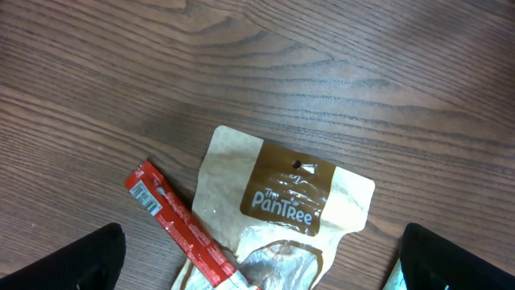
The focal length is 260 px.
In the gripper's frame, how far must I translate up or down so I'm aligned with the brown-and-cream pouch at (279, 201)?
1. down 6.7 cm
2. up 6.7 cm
1.
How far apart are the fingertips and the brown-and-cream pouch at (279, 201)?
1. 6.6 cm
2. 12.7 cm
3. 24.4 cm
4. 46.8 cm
2.
